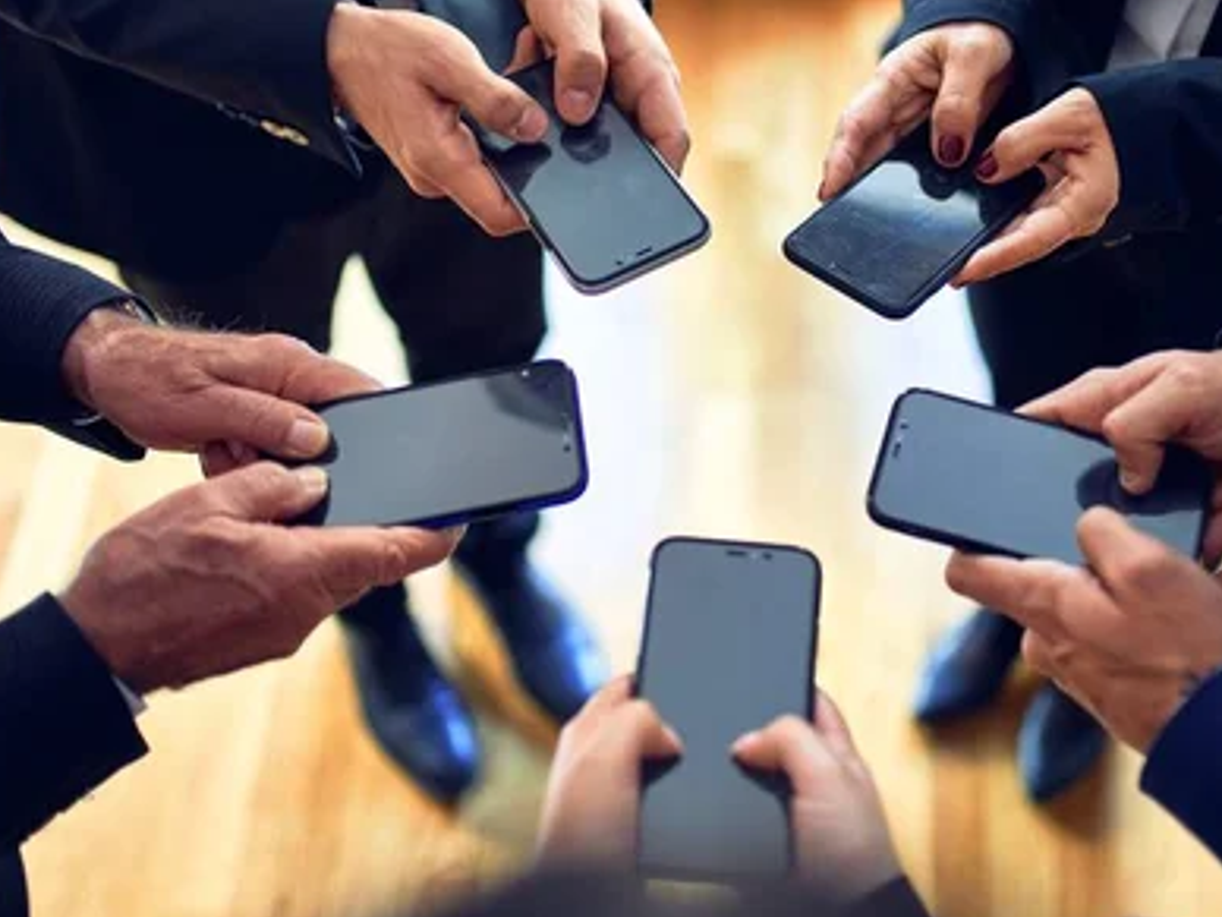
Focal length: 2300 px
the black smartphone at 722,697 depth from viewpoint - 0.960 metres
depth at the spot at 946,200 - 1.076 metres
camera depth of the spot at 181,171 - 1.106 metres
